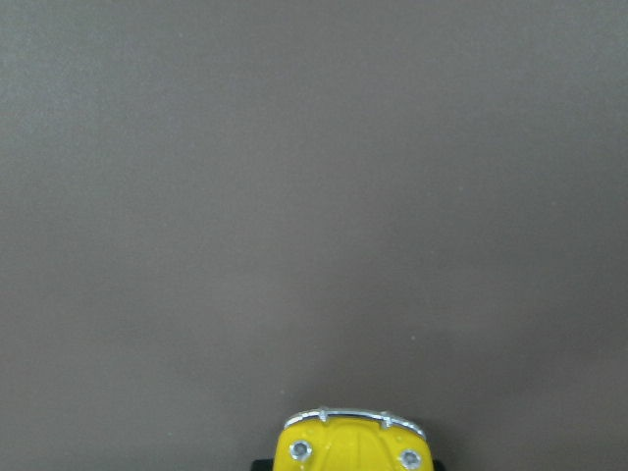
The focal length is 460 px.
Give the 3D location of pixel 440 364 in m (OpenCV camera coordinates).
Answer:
(0.044, 0.045, 0.160)

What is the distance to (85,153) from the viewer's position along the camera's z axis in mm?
164

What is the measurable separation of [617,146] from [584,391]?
0.280 feet

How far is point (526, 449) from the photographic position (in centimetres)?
15.8

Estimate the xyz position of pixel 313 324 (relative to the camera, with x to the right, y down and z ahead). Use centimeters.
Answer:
(0.0, 3.1, 16.1)

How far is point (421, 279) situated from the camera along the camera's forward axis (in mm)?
160

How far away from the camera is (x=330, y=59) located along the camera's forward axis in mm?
160

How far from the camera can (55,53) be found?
0.164 meters

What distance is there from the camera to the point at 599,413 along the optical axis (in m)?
0.157

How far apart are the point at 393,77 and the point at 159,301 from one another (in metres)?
0.115

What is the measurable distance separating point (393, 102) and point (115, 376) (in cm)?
14.0

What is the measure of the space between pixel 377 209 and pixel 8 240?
0.134m

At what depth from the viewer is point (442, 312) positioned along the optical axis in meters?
0.159

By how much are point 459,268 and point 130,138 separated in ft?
0.412

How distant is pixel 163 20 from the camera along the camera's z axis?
6.40 inches

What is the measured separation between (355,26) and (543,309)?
0.119m

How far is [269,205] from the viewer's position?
16.2 cm

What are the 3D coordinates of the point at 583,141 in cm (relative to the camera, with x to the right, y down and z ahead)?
(9.3, -3.3, 15.7)
